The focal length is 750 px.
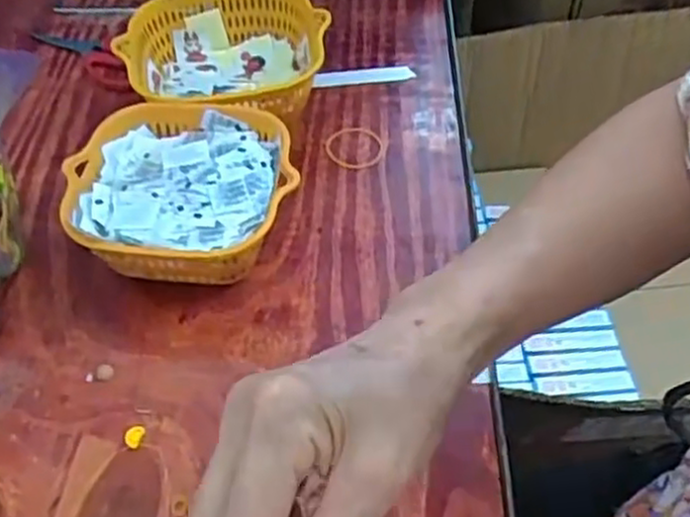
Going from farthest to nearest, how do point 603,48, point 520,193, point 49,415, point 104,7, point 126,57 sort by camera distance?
point 520,193, point 603,48, point 104,7, point 126,57, point 49,415

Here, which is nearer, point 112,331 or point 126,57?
point 112,331

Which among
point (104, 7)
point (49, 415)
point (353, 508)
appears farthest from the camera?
point (104, 7)

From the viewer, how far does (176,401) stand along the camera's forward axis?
0.445m

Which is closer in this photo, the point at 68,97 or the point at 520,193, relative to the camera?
the point at 68,97

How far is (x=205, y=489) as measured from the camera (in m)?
0.259

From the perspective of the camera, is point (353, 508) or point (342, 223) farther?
point (342, 223)

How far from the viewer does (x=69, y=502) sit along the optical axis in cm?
40.9

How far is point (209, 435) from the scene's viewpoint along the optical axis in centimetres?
43.1

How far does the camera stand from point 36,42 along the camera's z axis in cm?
66.9

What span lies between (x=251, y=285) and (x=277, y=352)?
0.184 ft

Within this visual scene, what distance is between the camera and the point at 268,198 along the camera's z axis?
1.556 feet

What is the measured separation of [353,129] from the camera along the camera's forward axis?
1.954 feet

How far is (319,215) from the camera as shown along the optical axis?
542 mm

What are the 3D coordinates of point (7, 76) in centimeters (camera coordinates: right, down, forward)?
(-20.6, -11.1, 45.1)

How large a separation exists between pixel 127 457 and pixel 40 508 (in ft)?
0.172

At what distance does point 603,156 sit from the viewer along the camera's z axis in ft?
1.175

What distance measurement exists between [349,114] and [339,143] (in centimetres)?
4.3

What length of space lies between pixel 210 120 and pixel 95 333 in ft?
0.547

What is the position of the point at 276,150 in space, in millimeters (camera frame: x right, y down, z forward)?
(-47, -73, 509)

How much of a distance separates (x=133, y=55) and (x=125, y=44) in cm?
1.0

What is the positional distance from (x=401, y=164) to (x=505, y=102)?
0.393 meters

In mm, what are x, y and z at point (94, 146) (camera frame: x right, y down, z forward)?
(-170, -76, 503)
